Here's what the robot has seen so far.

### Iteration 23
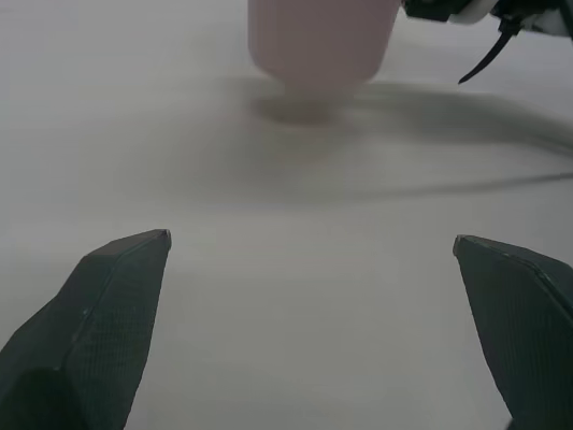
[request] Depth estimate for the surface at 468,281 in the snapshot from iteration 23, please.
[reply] 9.5 cm

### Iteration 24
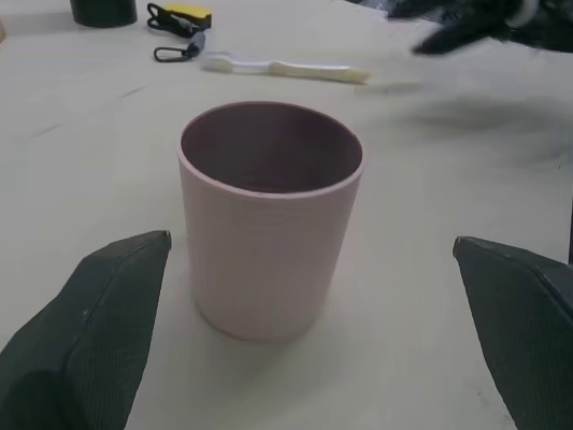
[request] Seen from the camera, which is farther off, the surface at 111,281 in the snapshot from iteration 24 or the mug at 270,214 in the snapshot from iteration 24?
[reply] the mug at 270,214 in the snapshot from iteration 24

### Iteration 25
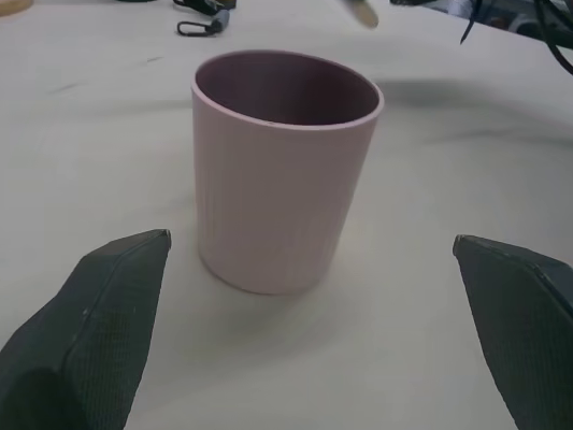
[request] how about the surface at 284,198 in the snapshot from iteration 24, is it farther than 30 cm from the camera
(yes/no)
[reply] no
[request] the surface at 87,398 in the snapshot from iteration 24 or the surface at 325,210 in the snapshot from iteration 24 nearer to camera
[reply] the surface at 87,398 in the snapshot from iteration 24
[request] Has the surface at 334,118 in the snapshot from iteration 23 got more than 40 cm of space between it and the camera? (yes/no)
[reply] no
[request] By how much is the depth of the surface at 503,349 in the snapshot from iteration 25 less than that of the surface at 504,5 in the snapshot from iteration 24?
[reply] 28.5 cm
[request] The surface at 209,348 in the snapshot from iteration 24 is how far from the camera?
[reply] 20.2 cm
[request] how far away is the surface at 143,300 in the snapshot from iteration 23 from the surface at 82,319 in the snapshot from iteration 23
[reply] 2.1 cm
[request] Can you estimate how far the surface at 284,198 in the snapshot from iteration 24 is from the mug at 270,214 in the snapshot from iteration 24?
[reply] 0.9 cm
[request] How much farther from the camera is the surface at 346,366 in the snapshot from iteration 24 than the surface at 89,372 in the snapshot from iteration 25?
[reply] 14.2 cm
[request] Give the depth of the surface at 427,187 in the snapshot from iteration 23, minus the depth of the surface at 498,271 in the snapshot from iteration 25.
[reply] 14.3 cm
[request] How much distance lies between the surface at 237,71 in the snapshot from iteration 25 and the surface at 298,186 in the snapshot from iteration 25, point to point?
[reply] 7.0 cm
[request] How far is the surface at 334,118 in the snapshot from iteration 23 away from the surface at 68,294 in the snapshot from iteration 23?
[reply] 21.4 cm
